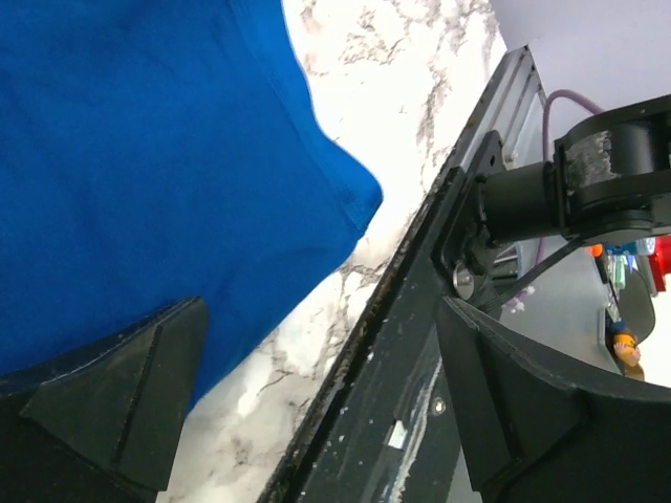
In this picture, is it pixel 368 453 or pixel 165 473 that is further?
pixel 368 453

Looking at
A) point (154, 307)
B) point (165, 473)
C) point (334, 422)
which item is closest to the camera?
point (165, 473)

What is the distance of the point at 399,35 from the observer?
12.36 inches

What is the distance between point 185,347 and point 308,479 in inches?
4.39

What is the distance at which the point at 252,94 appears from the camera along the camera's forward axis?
19.0 cm

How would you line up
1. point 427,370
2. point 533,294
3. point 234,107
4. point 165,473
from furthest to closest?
point 533,294 → point 427,370 → point 234,107 → point 165,473

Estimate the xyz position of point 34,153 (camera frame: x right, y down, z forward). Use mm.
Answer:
(-93, -31, 124)

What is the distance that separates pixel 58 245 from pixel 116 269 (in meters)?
0.019

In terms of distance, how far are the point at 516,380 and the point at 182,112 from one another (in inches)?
5.97

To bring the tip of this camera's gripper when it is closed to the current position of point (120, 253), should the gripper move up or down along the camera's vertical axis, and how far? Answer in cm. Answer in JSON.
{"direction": "up", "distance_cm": 2.0}

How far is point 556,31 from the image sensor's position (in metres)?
0.507

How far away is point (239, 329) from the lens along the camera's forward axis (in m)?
0.173

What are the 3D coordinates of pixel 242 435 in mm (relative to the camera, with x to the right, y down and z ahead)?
(-41, 75, 172)

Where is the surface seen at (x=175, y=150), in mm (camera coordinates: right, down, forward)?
(-63, -41, 158)

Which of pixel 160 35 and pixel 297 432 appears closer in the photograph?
pixel 160 35

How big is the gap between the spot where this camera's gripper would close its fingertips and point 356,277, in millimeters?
93

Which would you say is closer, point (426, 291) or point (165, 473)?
point (165, 473)

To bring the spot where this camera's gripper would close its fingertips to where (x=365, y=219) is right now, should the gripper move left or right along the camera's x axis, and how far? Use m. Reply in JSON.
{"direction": "right", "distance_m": 0.022}

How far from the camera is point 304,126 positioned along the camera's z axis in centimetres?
21.2

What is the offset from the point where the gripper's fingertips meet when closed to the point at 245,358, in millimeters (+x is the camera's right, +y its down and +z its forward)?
(-34, 26, 29)

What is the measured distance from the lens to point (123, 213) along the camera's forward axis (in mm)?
142

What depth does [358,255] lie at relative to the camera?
0.243 m

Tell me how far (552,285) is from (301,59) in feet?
1.394

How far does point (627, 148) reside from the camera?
26.2 centimetres

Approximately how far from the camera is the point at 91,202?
0.440 ft

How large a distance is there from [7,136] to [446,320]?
5.73 inches

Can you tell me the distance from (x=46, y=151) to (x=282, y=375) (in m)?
0.127
